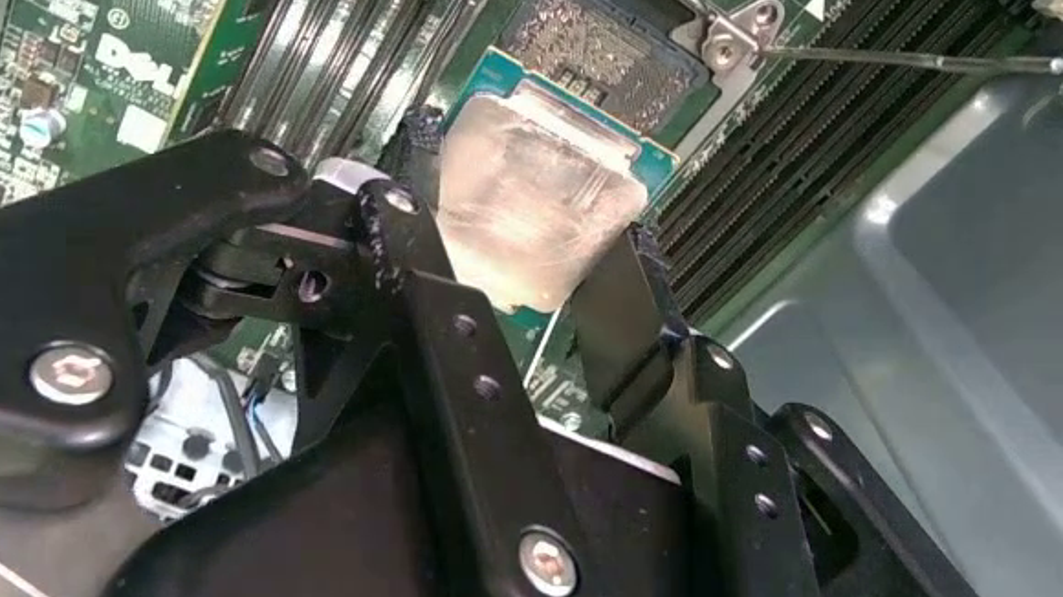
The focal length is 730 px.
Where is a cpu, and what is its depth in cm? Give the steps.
Pixel: (541, 184)
Edge pixels: (441, 145), (606, 243)
Apparent span = √((606 - 441)² + (243 - 145)²) = 192 px
Real span ≈ 4.0 cm
Depth = focal length × real span / apparent span = 730 × 4.0 / 192 = 15.2 cm
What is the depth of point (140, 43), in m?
0.188
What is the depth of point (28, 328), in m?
0.062
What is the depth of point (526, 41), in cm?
18.1
